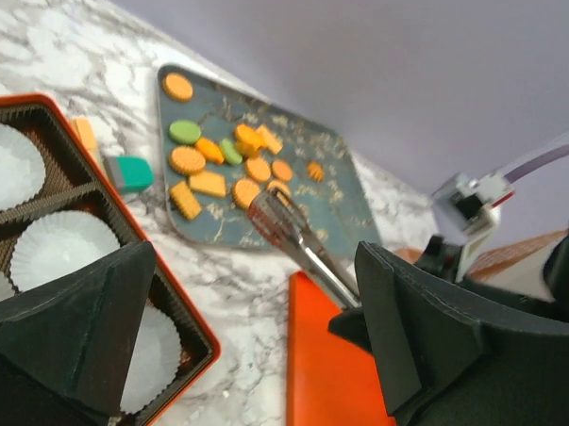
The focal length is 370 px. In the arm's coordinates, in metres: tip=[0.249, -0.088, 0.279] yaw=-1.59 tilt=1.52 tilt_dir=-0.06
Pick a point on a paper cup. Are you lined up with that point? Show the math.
Paper cup: at (64, 241)
Where the gripper would land if lowered straight down: (76, 372)
Error right in the picture ≈ -0.046 m
Error up in the picture ≈ 0.114 m
Picture right, in the arm's axes = (cos(yaw), sin(yaw)) = (cos(-1.59), sin(-1.59)) = (-0.019, -1.000)
Picture up, in the arm's axes = (-sin(yaw), cos(yaw)) = (1.000, -0.019)
Move = error right × picture right + error up × picture up = -0.046 × (-0.019, -1.000) + 0.114 × (1.000, -0.019) = (0.115, 0.044) m
New position = tip + move = (0.249, -0.088) + (0.115, 0.044) = (0.364, -0.044) m
Length of the move = √(0.115² + 0.044²) = 0.123 m
Lined up (within 0.02 m)? 0.123 ≥ 0.02, so no
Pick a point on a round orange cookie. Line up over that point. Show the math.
Round orange cookie: at (244, 189)
Where the gripper would land if lowered straight down: (76, 372)
Error right in the picture ≈ 0.153 m
Error up in the picture ≈ 0.266 m
Picture right, in the arm's axes = (cos(yaw), sin(yaw)) = (cos(-1.59), sin(-1.59)) = (-0.019, -1.000)
Picture up, in the arm's axes = (-sin(yaw), cos(yaw)) = (1.000, -0.019)
Move = error right × picture right + error up × picture up = 0.153 × (-0.019, -1.000) + 0.266 × (1.000, -0.019) = (0.263, -0.158) m
New position = tip + move = (0.249, -0.088) + (0.263, -0.158) = (0.512, -0.246) m
Length of the move = √(0.263² + (-0.158)²) = 0.307 m
Lined up before the move (within 0.02 m)? 0.307 ≥ 0.02, so no
